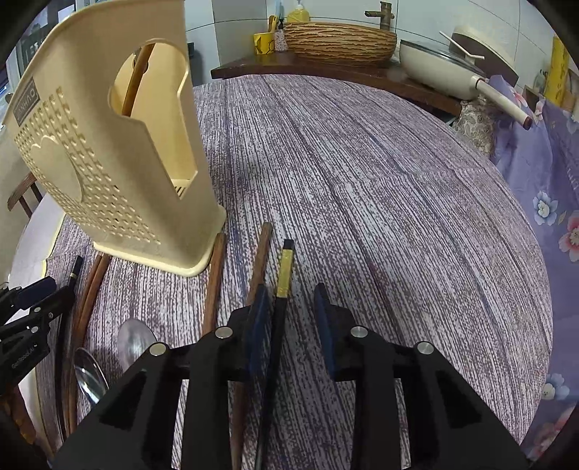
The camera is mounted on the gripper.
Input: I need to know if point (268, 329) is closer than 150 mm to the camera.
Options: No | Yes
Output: Yes
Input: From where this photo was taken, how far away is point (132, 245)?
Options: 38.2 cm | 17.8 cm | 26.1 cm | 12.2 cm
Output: 12.2 cm
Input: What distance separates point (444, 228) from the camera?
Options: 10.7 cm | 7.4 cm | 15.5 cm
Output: 15.5 cm
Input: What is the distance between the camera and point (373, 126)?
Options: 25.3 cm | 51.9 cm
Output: 25.3 cm
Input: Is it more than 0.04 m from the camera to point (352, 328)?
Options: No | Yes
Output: Yes
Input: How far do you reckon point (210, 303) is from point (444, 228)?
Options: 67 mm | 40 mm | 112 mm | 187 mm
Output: 187 mm
